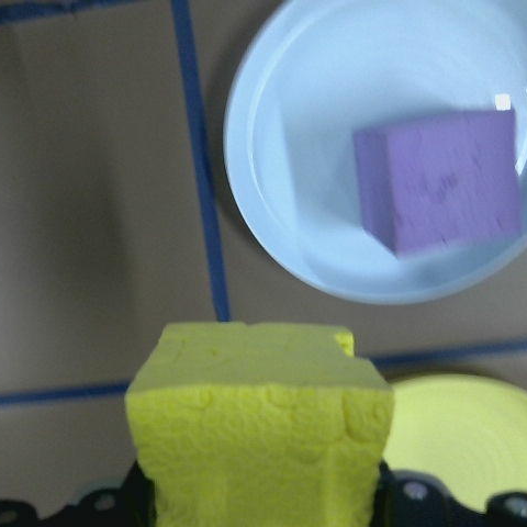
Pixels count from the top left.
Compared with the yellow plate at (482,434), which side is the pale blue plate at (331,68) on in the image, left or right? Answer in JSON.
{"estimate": "left"}
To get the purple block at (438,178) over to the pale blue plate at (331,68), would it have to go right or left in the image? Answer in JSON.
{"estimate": "left"}
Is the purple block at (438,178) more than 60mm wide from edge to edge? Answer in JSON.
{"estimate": true}
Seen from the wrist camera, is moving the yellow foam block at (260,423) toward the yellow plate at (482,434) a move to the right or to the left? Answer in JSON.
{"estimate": "right"}
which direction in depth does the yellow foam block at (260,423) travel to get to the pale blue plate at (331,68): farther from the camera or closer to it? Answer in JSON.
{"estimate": "farther"}
